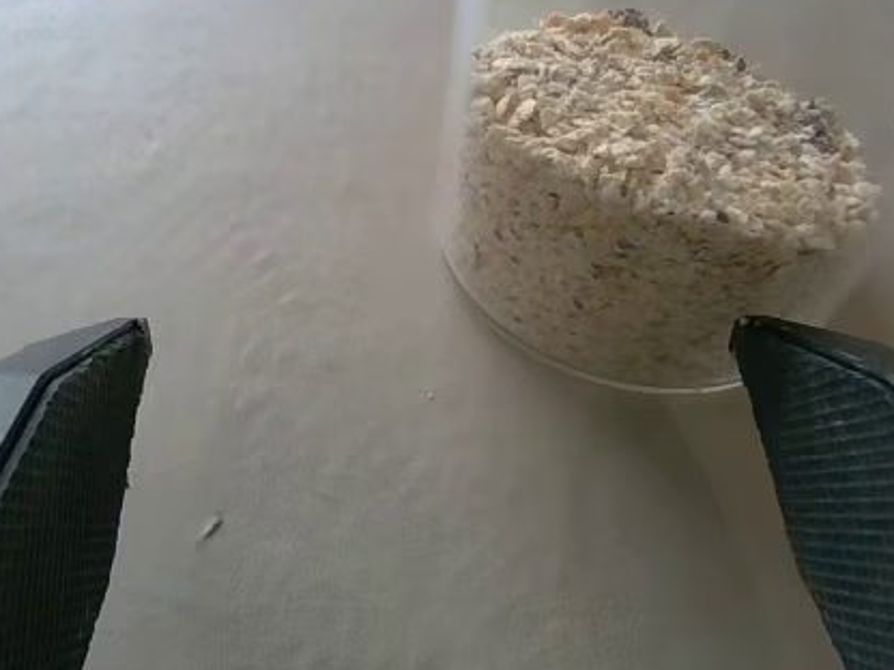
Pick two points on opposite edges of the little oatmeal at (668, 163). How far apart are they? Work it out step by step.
Physical span ≈ 5.5 cm
Edges: (616, 384), (698, 37)
Span in pixels = √((698 − 616)² + (384 − 37)²) = 357 px
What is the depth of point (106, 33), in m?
0.175
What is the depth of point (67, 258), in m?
0.137
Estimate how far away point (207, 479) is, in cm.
11.4
